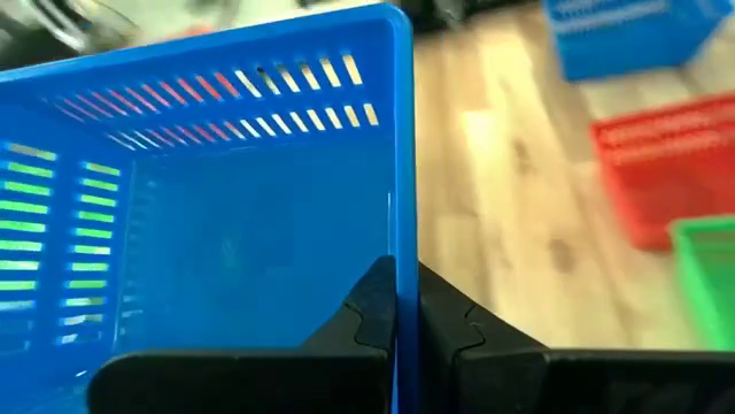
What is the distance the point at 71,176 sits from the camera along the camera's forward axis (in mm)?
189

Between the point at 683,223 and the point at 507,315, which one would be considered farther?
the point at 507,315

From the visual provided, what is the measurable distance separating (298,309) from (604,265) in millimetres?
273

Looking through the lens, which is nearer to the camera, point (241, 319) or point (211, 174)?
point (241, 319)

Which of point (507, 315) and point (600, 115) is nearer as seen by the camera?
point (507, 315)

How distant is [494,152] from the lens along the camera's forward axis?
0.42 meters

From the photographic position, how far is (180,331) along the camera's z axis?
0.19 metres

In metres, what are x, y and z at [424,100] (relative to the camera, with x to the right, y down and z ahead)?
(0.073, -0.148, 0.503)

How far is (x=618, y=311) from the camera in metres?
0.29

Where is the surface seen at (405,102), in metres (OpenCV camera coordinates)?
(0.009, -0.028, 0.096)

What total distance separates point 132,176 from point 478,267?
0.28 m

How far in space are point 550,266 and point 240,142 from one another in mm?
278

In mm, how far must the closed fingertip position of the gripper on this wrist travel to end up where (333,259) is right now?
70

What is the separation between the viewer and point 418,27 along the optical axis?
22.39 inches

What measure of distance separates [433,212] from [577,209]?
13.7 cm

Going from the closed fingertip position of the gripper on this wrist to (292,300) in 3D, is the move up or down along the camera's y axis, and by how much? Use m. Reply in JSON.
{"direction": "down", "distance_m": 0.023}

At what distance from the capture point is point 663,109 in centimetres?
31.8

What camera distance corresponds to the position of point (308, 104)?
0.16 metres

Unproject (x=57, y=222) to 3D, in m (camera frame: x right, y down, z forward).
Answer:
(-0.156, 0.006, 0.184)

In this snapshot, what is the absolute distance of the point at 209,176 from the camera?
7.91 inches

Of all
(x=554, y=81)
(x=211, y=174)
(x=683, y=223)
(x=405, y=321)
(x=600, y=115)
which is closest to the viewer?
(x=405, y=321)

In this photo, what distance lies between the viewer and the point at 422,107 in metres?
0.49

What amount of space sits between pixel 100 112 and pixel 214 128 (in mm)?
51

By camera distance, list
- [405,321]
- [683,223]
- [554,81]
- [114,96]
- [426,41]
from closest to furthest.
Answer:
[405,321], [114,96], [683,223], [554,81], [426,41]

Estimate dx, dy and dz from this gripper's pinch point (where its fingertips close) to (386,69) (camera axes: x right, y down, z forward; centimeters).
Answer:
(-0.4, -7.0, 2.5)

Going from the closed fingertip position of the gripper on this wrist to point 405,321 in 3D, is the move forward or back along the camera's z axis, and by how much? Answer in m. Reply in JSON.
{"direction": "back", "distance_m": 0.027}

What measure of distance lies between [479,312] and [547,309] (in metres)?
0.28
